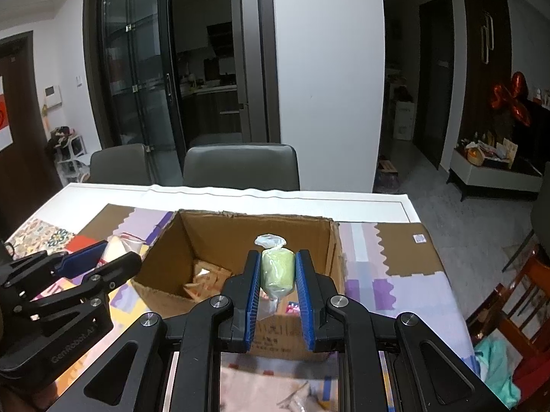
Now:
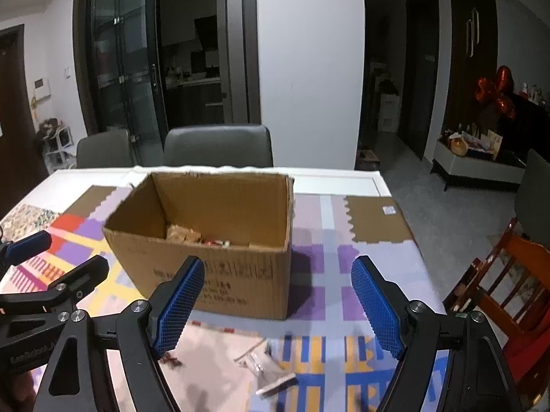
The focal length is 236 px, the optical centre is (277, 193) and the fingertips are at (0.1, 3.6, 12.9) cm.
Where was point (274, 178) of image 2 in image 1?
[317, 221]
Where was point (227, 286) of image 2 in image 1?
[274, 340]
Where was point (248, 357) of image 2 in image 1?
[291, 401]
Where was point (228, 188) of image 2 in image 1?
[265, 228]
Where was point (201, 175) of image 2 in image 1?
[237, 216]
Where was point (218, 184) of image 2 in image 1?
[255, 224]
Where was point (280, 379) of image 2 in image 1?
out of view
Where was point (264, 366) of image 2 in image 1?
[307, 408]
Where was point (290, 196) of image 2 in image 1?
[333, 239]
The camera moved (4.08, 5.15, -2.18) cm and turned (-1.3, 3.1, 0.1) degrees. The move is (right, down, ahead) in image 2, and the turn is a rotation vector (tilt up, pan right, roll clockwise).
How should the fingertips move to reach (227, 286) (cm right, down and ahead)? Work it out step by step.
Same point in image 1: (274, 340)
Lens distortion: too large to triangulate
Depth ≈ 24.6 cm
Right of the camera ≈ -5.6 cm
Down from the camera ≈ 10.4 cm
From the fingertips = (right, down, depth) − fingertips = (-5.6, 10.4, 24.6) − (0.1, 3.6, 12.9) = (-5.7, 6.8, 11.7) cm
Would closing now pinch that exact spot? no
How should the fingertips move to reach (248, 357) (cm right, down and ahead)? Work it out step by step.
Same point in image 1: (291, 401)
Lens distortion: too large to triangulate
Depth ≈ 22.5 cm
Right of the camera ≈ -3.4 cm
Down from the camera ≈ 19.2 cm
From the fingertips = (right, down, depth) − fingertips = (-3.4, 19.2, 22.5) − (0.1, 3.6, 12.9) = (-3.5, 15.6, 9.6) cm
Would closing now pinch that exact spot? no
